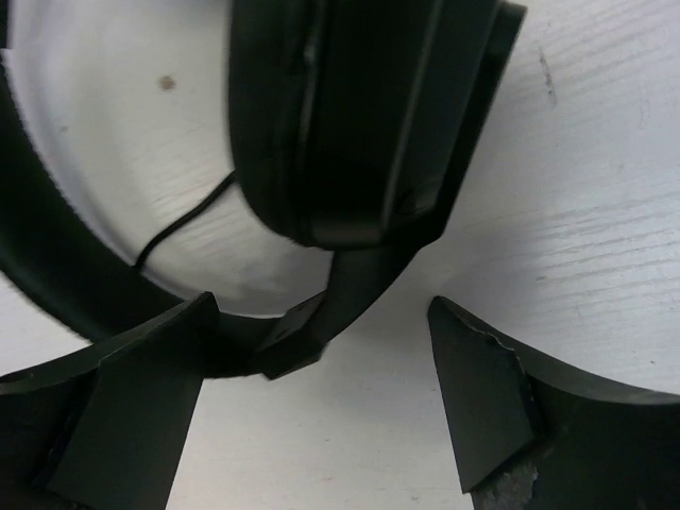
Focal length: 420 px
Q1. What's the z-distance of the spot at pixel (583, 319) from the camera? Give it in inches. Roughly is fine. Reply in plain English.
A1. In camera coordinates, the spot at pixel (583, 319) has a depth of 5 in.

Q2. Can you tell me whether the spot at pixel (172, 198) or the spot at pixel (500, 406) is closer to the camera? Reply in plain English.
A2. Weighing the spot at pixel (172, 198) against the spot at pixel (500, 406) for camera distance, the nearer is the spot at pixel (500, 406).

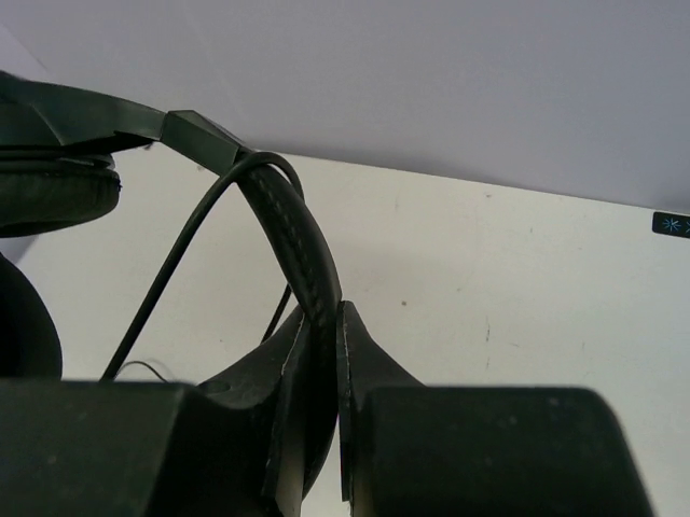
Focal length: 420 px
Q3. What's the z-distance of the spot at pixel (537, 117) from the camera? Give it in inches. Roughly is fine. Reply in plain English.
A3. In camera coordinates, the spot at pixel (537, 117) has a depth of 20 in.

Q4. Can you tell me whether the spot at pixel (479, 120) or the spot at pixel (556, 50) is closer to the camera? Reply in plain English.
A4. Weighing the spot at pixel (479, 120) against the spot at pixel (556, 50) for camera distance, the nearer is the spot at pixel (556, 50).

